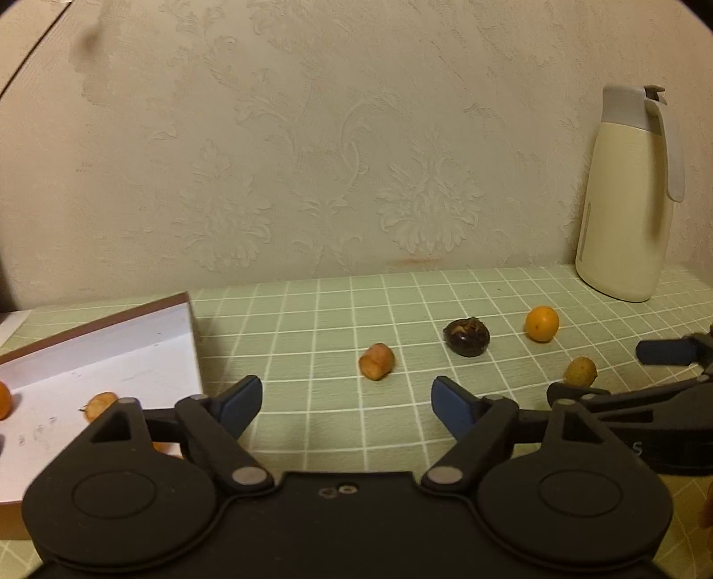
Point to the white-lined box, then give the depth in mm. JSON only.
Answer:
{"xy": [133, 343], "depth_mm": 290}

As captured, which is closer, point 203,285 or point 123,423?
point 123,423

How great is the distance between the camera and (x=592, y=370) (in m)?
0.203

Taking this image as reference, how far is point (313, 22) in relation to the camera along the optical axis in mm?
279

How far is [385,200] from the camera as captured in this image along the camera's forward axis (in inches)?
15.41

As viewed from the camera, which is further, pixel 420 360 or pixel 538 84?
pixel 538 84

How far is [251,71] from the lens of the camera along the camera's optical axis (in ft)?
1.003

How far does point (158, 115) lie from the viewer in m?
0.317

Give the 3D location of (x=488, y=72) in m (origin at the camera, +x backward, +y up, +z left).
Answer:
(-0.311, 0.282, -0.169)

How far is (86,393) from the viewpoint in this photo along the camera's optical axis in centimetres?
23.4

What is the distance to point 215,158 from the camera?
13.94 inches

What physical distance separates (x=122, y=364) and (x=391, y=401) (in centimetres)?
26.3

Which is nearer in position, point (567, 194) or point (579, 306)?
point (579, 306)

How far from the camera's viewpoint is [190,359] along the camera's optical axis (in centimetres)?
28.2

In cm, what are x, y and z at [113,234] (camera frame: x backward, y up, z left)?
(-38.5, 9.8, 34.4)

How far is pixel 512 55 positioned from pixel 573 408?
42.8 centimetres

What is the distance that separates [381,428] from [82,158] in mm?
510

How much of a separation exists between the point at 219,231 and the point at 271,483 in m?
0.394
